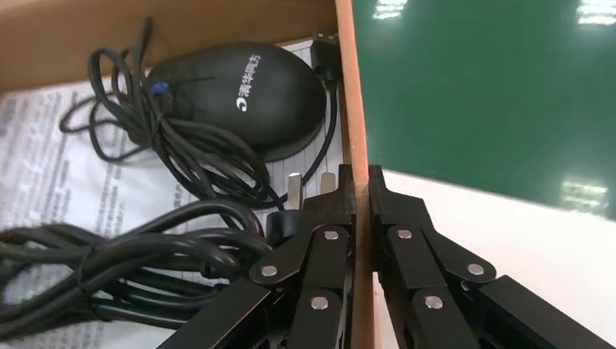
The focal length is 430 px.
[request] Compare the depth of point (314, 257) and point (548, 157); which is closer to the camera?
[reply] point (314, 257)
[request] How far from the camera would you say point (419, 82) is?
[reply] 41.5 centimetres
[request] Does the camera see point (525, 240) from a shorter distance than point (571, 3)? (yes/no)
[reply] yes
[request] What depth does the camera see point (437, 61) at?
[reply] 41.8 centimetres
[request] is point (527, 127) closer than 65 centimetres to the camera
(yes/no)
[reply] yes
